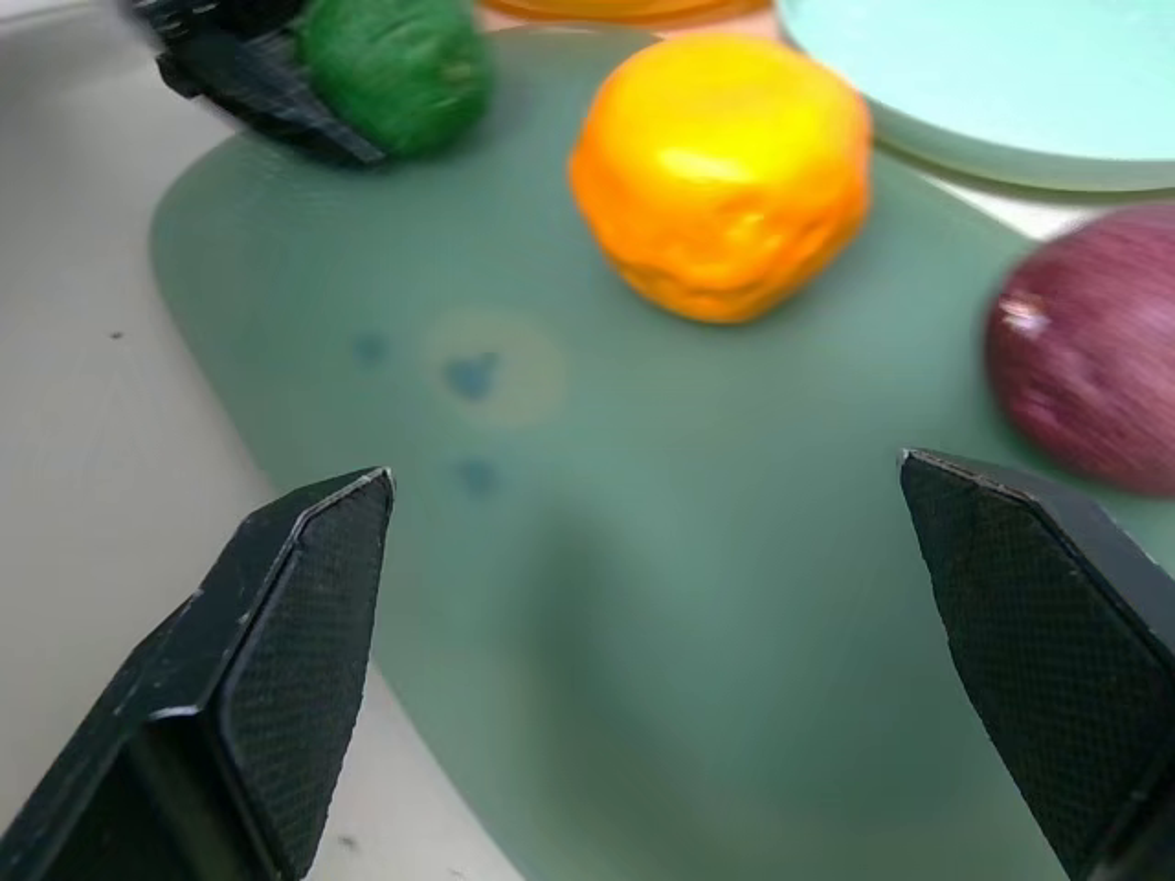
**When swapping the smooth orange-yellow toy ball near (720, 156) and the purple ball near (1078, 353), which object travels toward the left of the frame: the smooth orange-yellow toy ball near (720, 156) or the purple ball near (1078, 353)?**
the purple ball

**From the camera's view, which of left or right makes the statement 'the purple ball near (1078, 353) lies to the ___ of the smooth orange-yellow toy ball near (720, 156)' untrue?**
left

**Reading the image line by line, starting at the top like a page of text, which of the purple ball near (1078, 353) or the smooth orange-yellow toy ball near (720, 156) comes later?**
the purple ball

